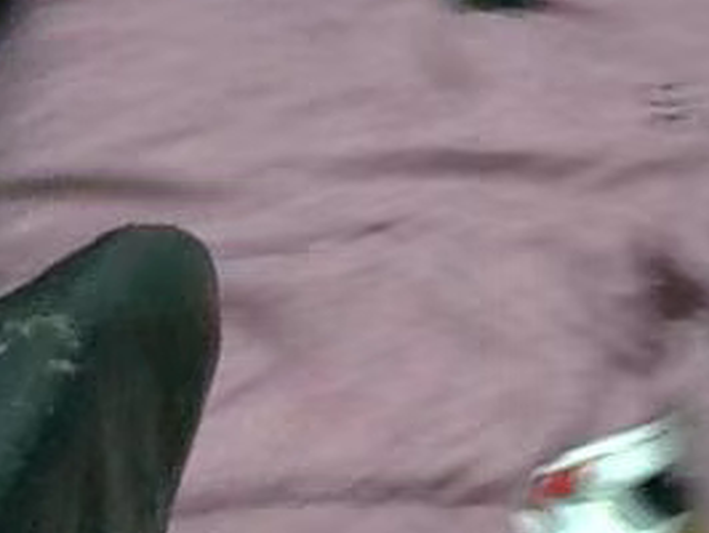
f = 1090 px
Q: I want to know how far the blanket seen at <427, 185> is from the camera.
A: 47.9 cm
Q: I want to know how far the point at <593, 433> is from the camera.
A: 34.4 cm
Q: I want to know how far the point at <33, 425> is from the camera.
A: 6.8 cm
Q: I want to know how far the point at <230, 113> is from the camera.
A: 52.8 cm
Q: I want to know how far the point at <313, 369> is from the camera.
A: 37.4 cm
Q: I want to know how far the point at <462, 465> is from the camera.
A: 33.5 cm
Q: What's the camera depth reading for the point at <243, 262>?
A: 41.9 cm
